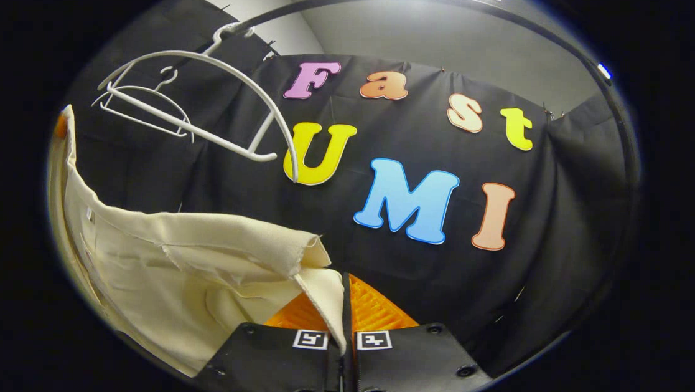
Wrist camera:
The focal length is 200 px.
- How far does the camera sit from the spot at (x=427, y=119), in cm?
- The spot at (x=427, y=119) sits about 76.8 cm away.
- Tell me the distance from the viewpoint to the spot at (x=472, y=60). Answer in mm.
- Roughly 1446 mm from the viewpoint.
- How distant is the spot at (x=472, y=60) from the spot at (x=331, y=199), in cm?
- About 244.0 cm apart.
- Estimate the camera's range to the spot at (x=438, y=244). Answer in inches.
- The camera is 27.1 in from the spot at (x=438, y=244).
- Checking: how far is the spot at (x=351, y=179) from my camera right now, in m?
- Approximately 0.777 m.
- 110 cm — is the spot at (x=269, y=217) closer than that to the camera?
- Yes.
